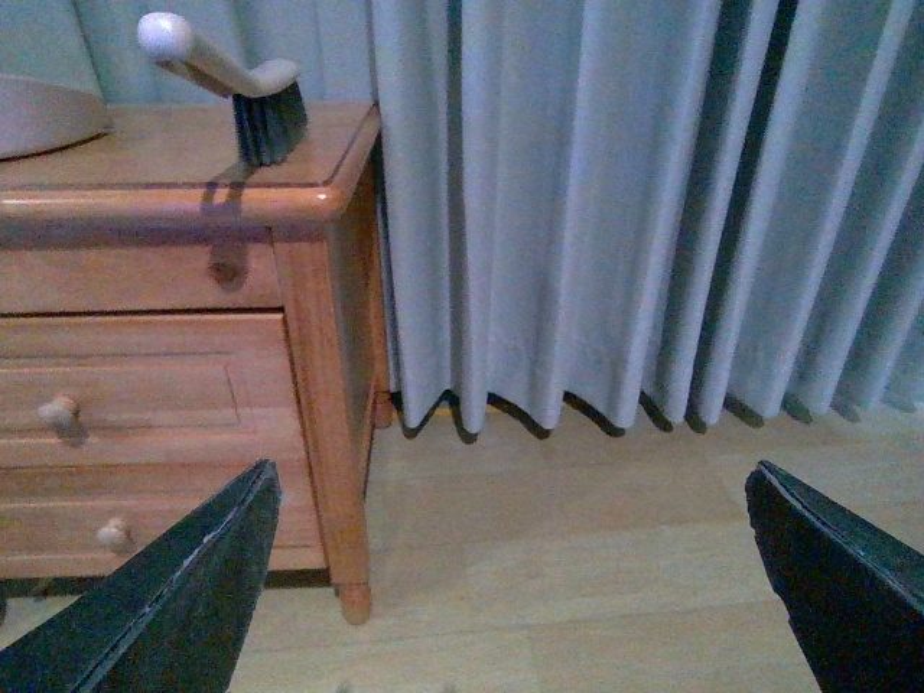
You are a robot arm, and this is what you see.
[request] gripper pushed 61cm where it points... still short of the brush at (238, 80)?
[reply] No.
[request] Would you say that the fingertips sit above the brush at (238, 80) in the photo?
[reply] No.
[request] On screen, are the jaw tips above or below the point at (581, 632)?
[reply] Above.
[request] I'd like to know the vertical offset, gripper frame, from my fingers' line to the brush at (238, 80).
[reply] Up by 3.6cm.
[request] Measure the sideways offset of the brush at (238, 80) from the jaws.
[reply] Left by 16.3cm.
